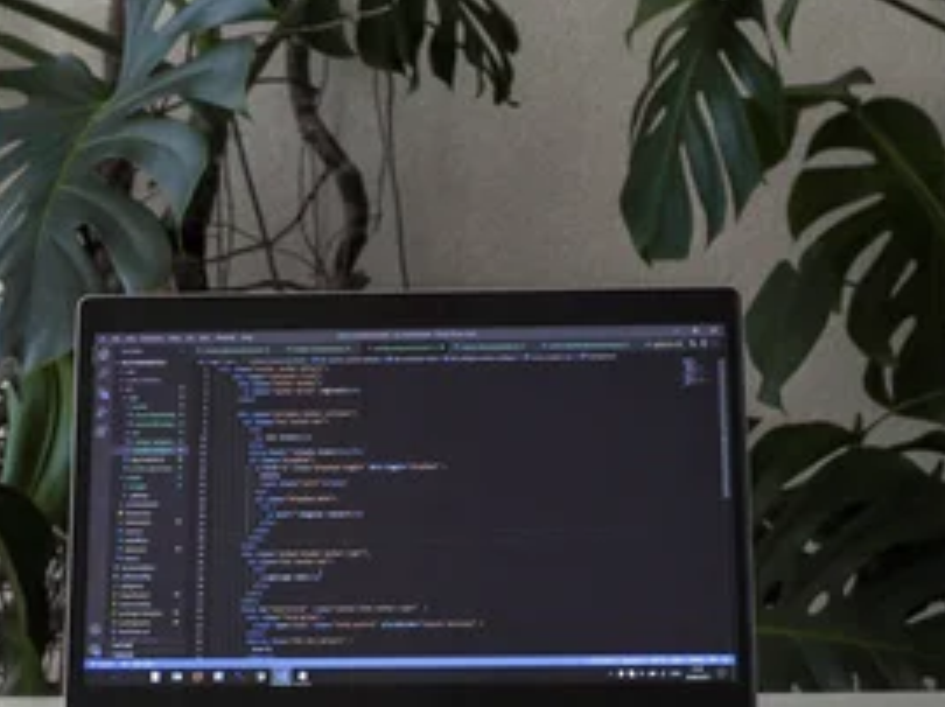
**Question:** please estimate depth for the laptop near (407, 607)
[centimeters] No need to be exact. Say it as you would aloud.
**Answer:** One hundred seventy-nine centimetres.

